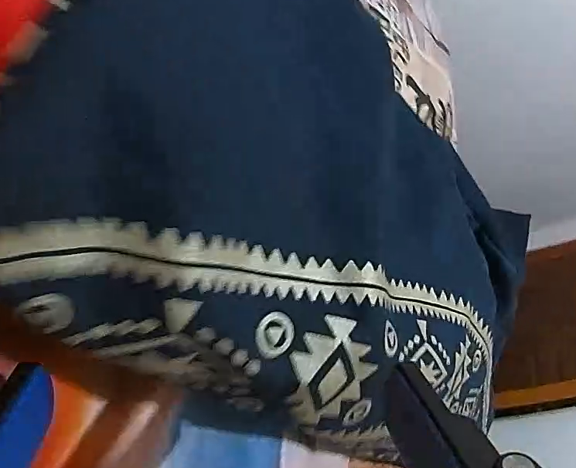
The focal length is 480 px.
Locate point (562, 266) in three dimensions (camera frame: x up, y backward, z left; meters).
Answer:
(-0.142, -1.966, -1.305)

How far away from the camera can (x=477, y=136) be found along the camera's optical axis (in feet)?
5.72

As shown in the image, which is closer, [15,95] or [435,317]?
[15,95]

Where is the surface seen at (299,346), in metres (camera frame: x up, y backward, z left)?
(-0.031, -0.127, -0.004)

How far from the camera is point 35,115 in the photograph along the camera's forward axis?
8.9 cm

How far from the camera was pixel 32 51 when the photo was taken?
0.09 m

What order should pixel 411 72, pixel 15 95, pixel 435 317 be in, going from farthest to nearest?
pixel 411 72 → pixel 435 317 → pixel 15 95

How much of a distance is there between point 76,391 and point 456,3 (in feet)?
5.07

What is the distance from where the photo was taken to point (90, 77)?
0.10 m

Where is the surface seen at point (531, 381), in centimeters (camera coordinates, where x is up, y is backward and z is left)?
(-60.5, -174.3, -104.6)

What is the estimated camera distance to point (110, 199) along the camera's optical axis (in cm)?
9.8

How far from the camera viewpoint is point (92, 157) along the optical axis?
9.6cm

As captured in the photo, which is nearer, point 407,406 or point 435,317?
point 407,406

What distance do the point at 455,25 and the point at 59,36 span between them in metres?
1.56

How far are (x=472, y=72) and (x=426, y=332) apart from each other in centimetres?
158.1

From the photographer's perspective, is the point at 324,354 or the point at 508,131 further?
the point at 508,131

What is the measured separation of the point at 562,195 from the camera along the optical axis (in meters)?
1.92

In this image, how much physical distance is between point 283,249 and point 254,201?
1.5 cm

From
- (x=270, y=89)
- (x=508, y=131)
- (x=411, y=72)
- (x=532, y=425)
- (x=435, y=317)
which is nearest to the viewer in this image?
(x=270, y=89)

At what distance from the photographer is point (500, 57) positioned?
1.44 metres

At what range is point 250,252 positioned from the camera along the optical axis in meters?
0.12

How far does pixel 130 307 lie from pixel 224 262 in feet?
0.08

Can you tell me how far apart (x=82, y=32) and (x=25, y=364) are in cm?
7.9
